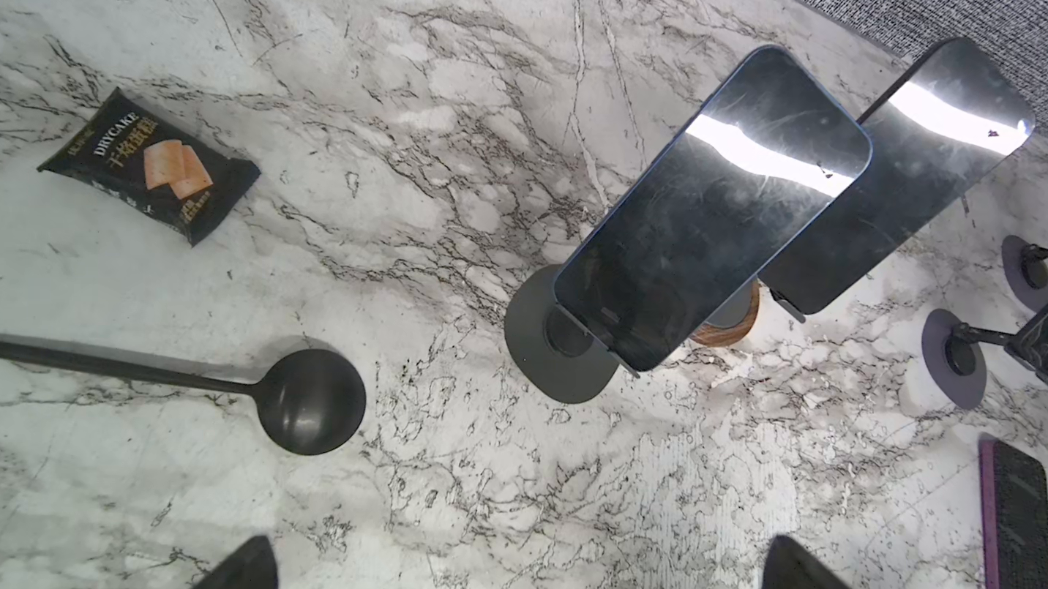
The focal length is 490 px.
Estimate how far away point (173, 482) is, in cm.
22.5
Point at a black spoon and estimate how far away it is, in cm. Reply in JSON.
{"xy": [308, 395], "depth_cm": 23.8}
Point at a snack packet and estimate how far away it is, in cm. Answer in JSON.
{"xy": [127, 154], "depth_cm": 23.7}
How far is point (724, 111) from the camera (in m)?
0.212
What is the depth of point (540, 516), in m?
0.280
